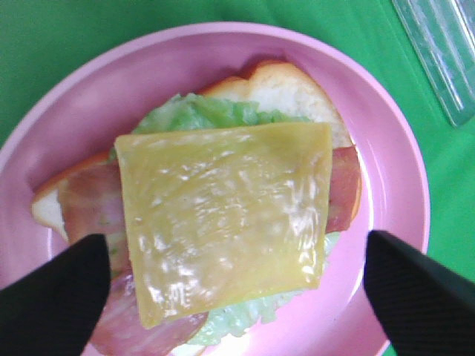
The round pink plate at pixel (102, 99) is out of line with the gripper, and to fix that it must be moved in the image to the right.
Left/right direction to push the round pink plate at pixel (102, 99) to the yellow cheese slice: right.
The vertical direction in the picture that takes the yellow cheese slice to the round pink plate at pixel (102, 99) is up.
